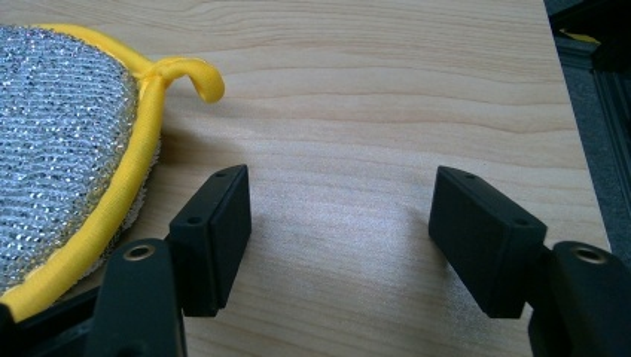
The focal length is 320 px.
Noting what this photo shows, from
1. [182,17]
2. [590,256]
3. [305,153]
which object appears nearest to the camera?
[590,256]

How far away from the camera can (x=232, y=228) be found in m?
0.08

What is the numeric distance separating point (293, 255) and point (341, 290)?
19mm

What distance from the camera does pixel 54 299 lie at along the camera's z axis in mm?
79

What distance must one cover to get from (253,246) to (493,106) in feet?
0.37

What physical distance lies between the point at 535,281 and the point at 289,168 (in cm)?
8.3

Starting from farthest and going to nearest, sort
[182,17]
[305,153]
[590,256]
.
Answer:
1. [182,17]
2. [305,153]
3. [590,256]

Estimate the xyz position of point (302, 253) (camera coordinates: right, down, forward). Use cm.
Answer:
(-0.4, 2.5, 10.8)

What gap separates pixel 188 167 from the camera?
0.12 m

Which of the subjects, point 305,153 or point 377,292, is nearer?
point 377,292

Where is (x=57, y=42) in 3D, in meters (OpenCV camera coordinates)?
(-0.086, -0.046, 0.108)

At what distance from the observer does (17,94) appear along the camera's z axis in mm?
97

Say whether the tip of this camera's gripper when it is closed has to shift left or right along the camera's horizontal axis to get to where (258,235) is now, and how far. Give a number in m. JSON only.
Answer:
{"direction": "left", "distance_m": 0.028}

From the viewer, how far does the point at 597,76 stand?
1.06 meters

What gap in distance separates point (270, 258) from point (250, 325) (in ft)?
0.07

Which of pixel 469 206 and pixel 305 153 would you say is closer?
pixel 469 206

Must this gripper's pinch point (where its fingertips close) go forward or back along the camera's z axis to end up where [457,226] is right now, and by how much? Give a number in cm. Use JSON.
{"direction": "back", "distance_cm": 3.1}

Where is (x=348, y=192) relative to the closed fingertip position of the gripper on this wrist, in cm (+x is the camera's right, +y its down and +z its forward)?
(0.4, -0.1, 0.6)

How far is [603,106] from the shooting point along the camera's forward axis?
3.279ft

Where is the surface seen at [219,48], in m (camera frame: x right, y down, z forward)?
(-0.045, -0.061, 0.152)

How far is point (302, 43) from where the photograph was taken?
153 mm

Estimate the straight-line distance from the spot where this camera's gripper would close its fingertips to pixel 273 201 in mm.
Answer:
24

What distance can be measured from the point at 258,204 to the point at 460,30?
0.423 ft

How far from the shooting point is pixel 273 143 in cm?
12.7

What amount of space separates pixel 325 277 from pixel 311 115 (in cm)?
6.5

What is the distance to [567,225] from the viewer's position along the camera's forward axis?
11.1cm
